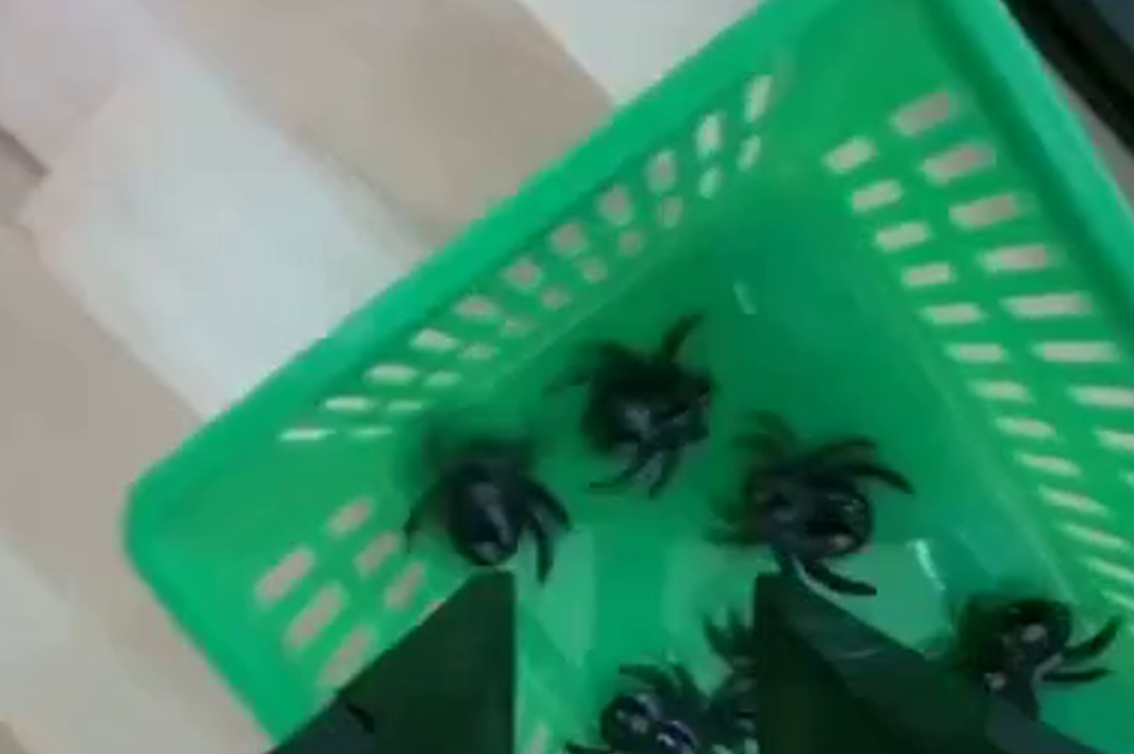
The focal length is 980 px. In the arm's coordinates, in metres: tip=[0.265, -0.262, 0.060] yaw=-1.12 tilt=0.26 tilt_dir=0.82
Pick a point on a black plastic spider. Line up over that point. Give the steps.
Black plastic spider: pixel (647, 405)
Where the gripper would land: (649, 534)
Offset right in the image ≈ 0.000 m
Offset up in the image ≈ 0.022 m
Image right, in the arm's axes = (cos(yaw), sin(yaw)) = (cos(-1.12), sin(-1.12)) = (0.436, -0.900)
Image up, in the arm's axes = (-sin(yaw), cos(yaw)) = (0.900, 0.436)
Move = offset right × image right + offset up × image up = 0.000 × (0.436, -0.900) + 0.022 × (0.900, 0.436) = (0.020, 0.010) m
Goal = tip + move = (0.265, -0.262) + (0.020, 0.010) = (0.285, -0.252) m
Distance to move = √(0.020² + 0.010²) = 0.022 m
Lined up before moving (within 0.02 m)? 0.022 ≥ 0.02, so no
